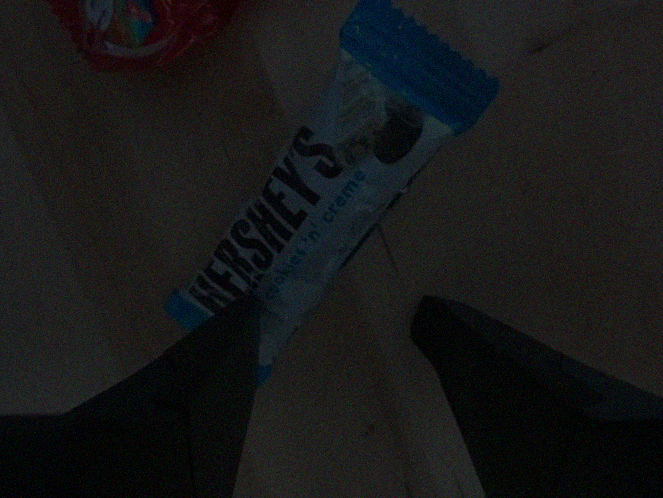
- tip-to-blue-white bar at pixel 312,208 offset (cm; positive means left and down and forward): [+1, -3, -1]
